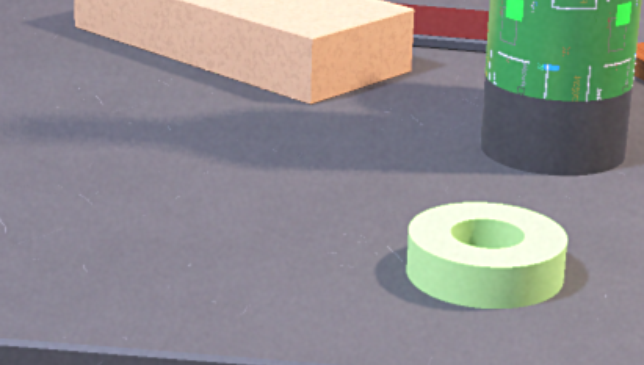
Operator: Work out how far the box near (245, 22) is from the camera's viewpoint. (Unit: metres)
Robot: 0.890 meters
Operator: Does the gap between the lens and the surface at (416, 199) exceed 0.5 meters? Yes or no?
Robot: yes
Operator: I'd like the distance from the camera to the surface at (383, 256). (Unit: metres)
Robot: 0.686 meters
